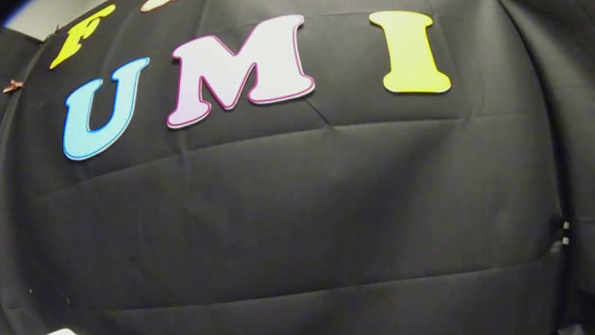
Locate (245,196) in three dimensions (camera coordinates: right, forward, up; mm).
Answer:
(-111, 651, -66)

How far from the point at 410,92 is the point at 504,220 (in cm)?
40.3

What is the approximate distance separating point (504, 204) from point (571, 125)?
30.2cm

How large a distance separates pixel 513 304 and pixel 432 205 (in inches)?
13.79

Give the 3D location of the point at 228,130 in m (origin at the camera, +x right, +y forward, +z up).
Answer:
(-0.158, 0.697, 0.101)

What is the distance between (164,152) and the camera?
0.707 m

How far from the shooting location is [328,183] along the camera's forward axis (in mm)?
636

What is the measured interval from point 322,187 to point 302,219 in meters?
0.086

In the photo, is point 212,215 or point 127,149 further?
point 127,149

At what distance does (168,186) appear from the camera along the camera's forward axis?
68.3 centimetres

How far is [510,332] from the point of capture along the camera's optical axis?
1.651 feet

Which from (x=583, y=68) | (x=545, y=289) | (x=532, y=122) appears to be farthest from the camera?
(x=532, y=122)

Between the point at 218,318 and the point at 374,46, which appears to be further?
the point at 374,46

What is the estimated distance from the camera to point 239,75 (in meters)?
0.731

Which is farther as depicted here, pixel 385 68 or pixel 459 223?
pixel 385 68

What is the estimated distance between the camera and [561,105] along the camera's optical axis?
0.553m

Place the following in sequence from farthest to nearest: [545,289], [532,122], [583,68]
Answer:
[532,122], [545,289], [583,68]

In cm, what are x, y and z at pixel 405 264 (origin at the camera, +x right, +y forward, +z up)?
(22.0, 57.3, -22.5)

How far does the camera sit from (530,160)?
0.598 meters

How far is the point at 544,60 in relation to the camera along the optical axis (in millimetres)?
592

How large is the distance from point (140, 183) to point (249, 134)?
0.975ft

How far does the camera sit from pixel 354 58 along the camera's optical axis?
711 millimetres

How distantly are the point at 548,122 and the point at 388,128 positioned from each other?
0.444 metres
